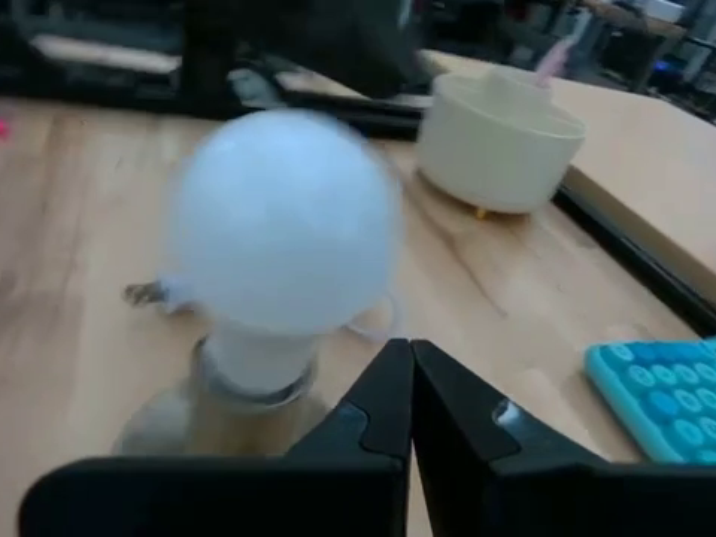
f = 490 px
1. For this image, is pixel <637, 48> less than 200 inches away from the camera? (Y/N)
Y
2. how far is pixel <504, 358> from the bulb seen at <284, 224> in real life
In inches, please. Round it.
10
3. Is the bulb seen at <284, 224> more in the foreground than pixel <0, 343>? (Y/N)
Y
